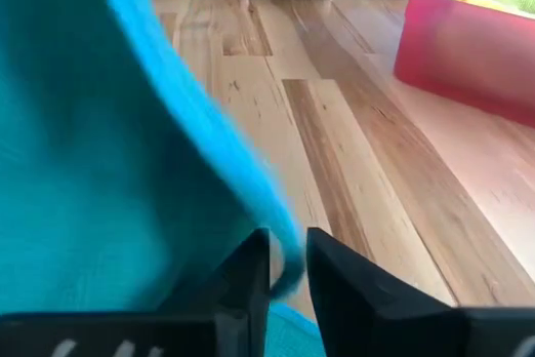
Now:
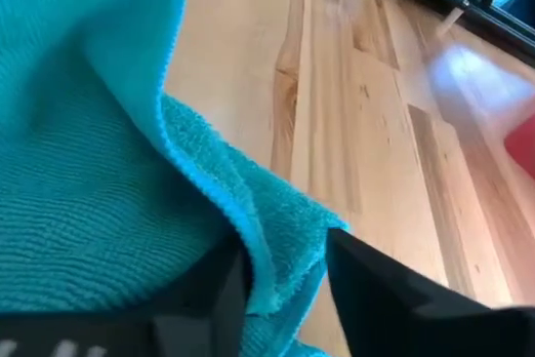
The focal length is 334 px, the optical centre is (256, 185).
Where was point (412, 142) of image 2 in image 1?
[286, 108]
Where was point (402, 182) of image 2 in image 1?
[274, 144]
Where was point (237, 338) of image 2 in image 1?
on the gripper
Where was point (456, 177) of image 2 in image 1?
[336, 120]
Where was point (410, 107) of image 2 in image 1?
[284, 81]
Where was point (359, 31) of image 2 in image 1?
[229, 40]
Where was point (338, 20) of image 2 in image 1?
[208, 39]
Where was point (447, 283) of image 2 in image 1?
[324, 210]
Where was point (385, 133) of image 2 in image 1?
[257, 111]
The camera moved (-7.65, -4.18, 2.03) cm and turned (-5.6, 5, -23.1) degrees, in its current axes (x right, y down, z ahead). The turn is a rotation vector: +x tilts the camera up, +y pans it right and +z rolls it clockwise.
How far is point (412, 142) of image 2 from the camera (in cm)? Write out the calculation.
Match in image 1: (286, 108)
Lens distortion: small
Without the rotation = (286, 108) rotated by (5.6, -5, 23.1) degrees = (293, 87)
Parallax in x = 293 - 412 = -119 px
Pixels from centre = 293 - 256 = 37 px
Depth = (focal length × move right - pixels from centre × move ahead) / parallax = (334 × (-7.65) - 37 × 2.03) / (-119) = (-2555.1 - 75.11) / (-119) = -2630.21 / (-119) = 22.1 cm
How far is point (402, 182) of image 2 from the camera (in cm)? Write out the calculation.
Match in image 1: (274, 144)
Lens distortion: small
Without the rotation = (274, 144) rotated by (5.6, -5, 23.1) degrees = (267, 116)
Parallax in x = 267 - 402 = -135 px
Pixels from centre = 267 - 256 = 11 px
Depth = (focal length × move right - pixels from centre × move ahead) / parallax = (334 × (-7.65) - 11 × 2.03) / (-135) = (-2555.1 - 22.33) / (-135) = -2577.43 / (-135) = 19.1 cm
